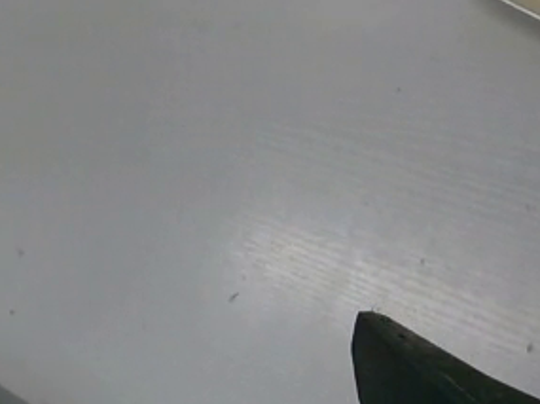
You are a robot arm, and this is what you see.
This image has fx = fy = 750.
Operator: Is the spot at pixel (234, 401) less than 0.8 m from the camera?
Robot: yep
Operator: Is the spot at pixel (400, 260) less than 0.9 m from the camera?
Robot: yep
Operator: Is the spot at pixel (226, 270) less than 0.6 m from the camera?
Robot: yep
